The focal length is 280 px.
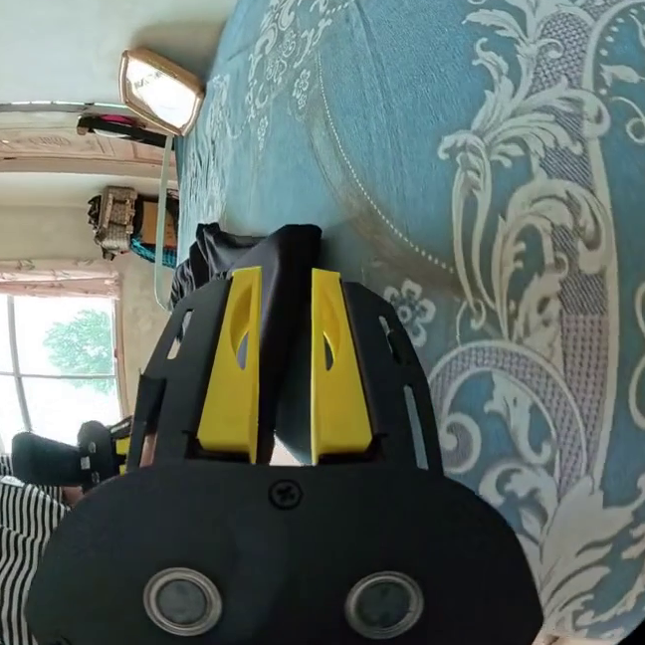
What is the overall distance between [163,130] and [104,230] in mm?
1597

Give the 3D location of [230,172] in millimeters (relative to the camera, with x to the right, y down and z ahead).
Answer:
(-198, -324, 528)

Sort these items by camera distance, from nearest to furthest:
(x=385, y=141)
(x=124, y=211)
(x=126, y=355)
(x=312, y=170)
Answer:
(x=385, y=141)
(x=312, y=170)
(x=124, y=211)
(x=126, y=355)

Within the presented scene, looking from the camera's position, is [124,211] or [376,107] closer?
[376,107]

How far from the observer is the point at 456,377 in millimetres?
154

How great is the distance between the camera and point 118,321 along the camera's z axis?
122.18 inches

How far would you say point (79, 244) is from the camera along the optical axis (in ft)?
8.55

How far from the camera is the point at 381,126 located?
0.602ft

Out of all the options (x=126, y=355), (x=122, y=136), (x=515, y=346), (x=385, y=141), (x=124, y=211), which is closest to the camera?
(x=515, y=346)

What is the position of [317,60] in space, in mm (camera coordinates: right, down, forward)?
(3, -307, 238)

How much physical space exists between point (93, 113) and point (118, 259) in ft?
8.11

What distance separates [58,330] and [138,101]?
11.769 ft

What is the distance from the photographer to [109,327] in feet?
10.43

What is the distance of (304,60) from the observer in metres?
0.26

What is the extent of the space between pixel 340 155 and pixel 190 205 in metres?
0.97

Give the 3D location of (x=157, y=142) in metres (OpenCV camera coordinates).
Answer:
(-0.970, -1.049, 1.244)

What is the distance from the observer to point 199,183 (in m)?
0.83

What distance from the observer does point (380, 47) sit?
0.17 m

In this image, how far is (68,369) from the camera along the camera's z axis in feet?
9.70

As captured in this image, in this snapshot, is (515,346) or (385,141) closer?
(515,346)

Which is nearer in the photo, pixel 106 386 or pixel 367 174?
pixel 367 174

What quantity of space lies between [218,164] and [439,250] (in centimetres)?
67.4

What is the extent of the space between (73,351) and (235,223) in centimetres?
418.0
